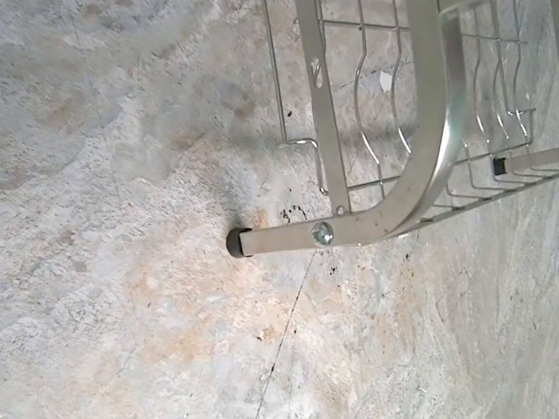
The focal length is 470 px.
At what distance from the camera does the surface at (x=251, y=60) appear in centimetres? 28.7 cm
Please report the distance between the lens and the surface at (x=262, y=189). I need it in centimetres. 28.4 cm
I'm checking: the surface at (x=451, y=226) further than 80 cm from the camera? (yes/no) no
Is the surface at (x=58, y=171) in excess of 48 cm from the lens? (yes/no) no
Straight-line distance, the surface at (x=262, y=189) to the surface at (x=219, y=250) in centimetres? 4.5 cm
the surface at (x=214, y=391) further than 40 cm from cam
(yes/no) no
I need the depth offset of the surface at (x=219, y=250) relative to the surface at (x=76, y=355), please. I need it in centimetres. 4.7 cm
